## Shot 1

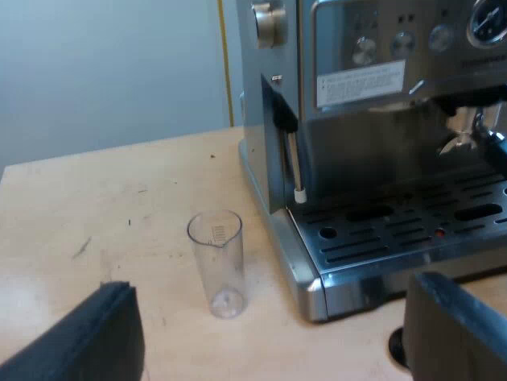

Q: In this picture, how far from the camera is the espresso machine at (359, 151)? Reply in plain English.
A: Maybe 21.3 inches.
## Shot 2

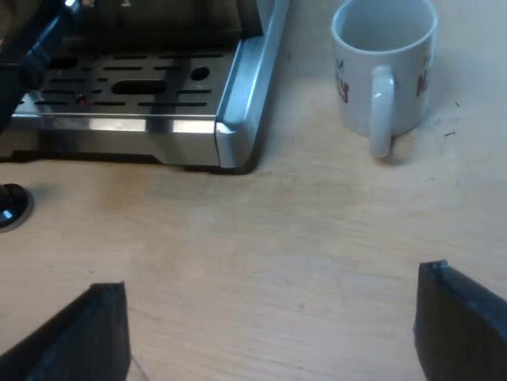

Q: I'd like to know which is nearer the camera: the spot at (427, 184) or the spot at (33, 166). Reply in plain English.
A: The spot at (427, 184) is closer to the camera.
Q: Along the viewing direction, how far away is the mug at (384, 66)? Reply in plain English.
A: The depth is 14.4 inches.
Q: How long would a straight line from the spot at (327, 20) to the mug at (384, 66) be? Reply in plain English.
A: roughly 8.2 inches
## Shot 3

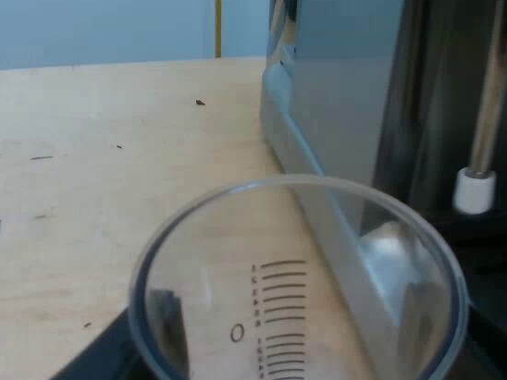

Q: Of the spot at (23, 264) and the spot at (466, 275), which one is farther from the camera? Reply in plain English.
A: The more distant is the spot at (23, 264).
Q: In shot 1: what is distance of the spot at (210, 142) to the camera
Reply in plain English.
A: It's about 31.2 inches away.
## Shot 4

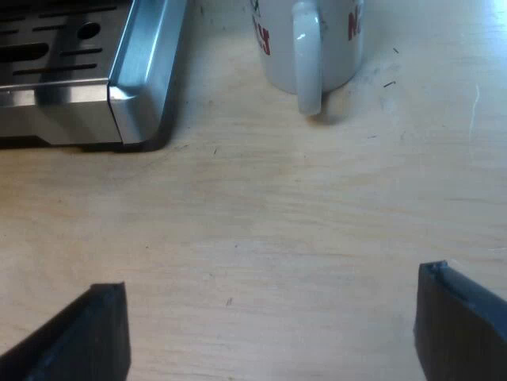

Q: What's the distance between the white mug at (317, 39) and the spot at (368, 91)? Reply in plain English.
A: I get 3.4 inches.
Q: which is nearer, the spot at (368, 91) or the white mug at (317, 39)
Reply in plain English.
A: The white mug at (317, 39) is closer.
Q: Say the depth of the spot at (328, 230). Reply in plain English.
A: Somewhere near 12.3 inches.
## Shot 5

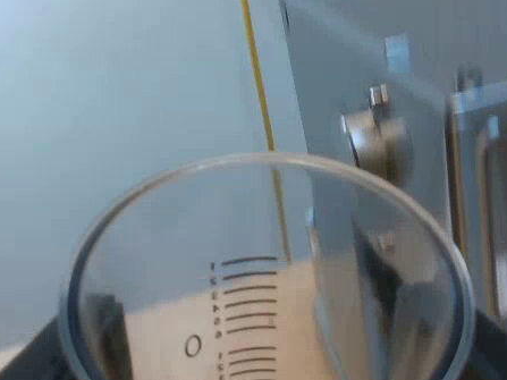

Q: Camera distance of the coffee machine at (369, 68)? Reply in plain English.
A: Approximately 12.1 inches.
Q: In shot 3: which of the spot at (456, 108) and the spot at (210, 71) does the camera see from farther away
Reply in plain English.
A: The spot at (210, 71).
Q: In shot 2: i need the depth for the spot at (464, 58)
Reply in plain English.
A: Close to 18.7 inches.
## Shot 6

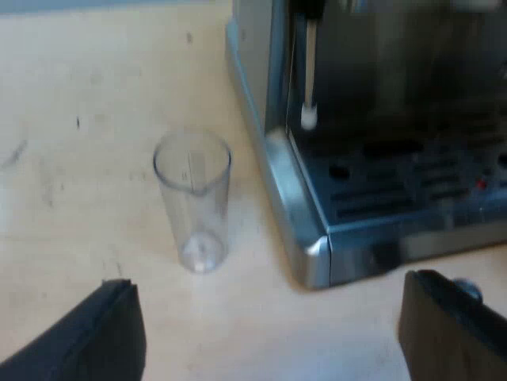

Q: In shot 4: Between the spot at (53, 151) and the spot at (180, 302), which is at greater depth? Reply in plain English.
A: The spot at (53, 151) is more distant.
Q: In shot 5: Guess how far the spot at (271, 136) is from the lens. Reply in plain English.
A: I'd estimate 45.3 inches.
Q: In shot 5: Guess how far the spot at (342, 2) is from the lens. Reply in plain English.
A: Maybe 15.6 inches.
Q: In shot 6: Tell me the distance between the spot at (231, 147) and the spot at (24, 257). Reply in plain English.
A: 8.3 inches or so.
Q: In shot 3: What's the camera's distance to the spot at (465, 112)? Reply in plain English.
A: Roughly 8.2 inches.
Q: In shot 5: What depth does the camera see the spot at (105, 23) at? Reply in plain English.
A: 41.9 inches, roughly.
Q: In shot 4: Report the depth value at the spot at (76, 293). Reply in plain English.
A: 12.4 inches from the camera.
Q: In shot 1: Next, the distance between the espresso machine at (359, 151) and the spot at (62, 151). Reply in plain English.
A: 35.5 inches or so.
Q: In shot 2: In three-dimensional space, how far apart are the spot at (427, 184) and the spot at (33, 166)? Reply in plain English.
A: That's roughly 15.1 inches.
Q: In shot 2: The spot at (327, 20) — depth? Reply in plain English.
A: About 21.6 inches.
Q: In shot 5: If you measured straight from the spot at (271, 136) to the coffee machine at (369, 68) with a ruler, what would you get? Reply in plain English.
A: The distance is about 33.2 inches.
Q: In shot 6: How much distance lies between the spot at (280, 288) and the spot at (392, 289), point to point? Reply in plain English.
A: Somewhere around 3.6 inches.
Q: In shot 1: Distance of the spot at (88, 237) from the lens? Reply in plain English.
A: About 24.7 inches from the camera.
